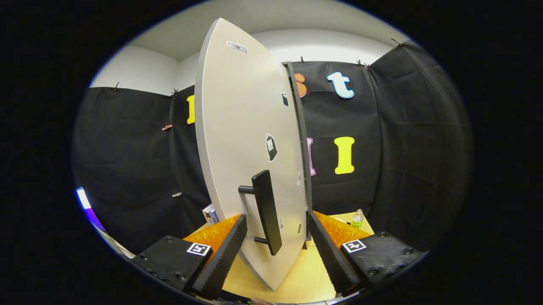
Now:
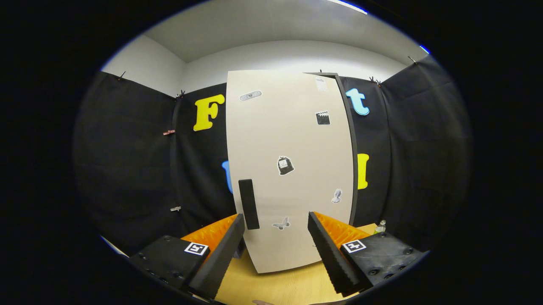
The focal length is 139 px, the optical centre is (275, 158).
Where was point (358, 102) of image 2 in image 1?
[341, 85]
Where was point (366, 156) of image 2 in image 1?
[351, 140]
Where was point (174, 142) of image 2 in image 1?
[172, 135]
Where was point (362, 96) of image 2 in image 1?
[346, 80]
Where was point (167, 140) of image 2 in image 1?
[166, 133]
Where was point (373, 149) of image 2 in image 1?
[358, 133]
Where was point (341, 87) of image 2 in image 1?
[292, 75]
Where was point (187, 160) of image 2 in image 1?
[184, 150]
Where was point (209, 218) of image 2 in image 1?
[206, 201]
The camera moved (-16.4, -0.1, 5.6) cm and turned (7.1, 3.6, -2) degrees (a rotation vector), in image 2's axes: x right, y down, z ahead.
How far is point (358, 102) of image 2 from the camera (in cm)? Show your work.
Same point in image 1: (341, 85)
Lens distortion: too large to triangulate
Depth by eye ~ 78.6 cm
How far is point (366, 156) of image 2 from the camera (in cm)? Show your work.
Same point in image 1: (351, 140)
Lens distortion: too large to triangulate
Depth by eye ~ 80.1 cm
